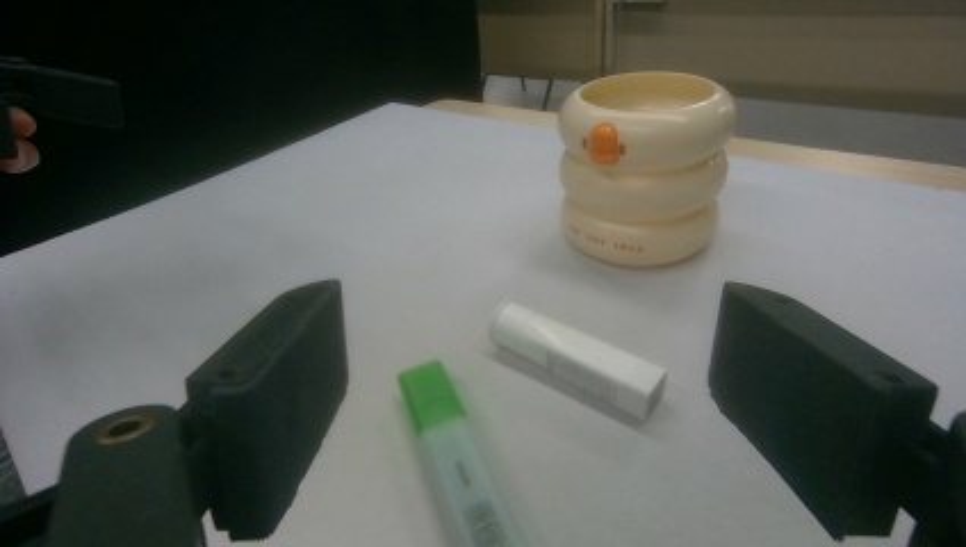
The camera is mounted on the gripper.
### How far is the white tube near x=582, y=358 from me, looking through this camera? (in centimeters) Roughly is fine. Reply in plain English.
From the lens, the white tube near x=582, y=358 is about 23 cm away.

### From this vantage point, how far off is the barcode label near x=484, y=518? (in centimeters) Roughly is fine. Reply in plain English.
The z-distance from the camera to the barcode label near x=484, y=518 is 18 cm.

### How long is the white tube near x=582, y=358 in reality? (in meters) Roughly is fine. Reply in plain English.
The longest visible dimension of the white tube near x=582, y=358 is 0.09 m.

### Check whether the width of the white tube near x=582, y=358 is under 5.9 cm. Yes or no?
yes

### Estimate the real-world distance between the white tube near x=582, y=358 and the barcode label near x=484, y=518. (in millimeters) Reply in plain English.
The barcode label near x=484, y=518 lies at a distance from the white tube near x=582, y=358 of about 85 mm.

